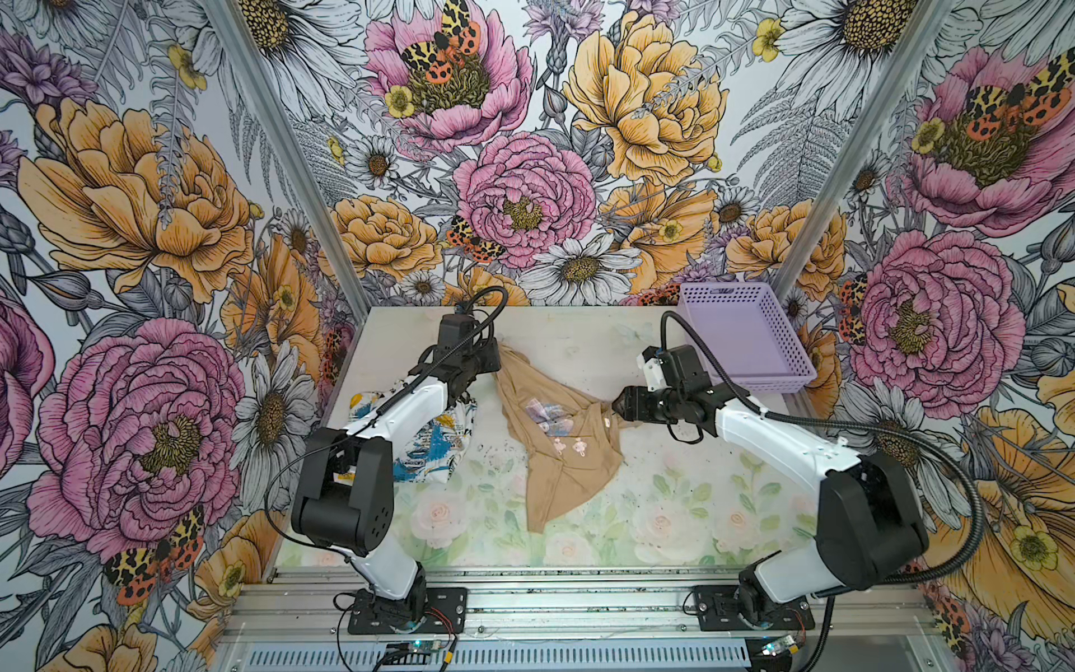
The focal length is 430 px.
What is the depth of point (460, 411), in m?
0.986
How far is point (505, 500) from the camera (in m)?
0.882
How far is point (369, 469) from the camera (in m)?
0.467
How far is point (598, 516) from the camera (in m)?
0.864
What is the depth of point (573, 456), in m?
0.937
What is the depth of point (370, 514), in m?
0.467
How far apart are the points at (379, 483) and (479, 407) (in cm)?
55.3
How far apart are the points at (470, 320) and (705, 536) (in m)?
0.625
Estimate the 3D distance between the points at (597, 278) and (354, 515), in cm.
89.4
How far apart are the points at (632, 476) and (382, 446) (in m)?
0.599
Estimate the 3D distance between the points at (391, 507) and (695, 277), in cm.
99.4
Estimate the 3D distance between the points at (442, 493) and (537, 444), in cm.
22.3
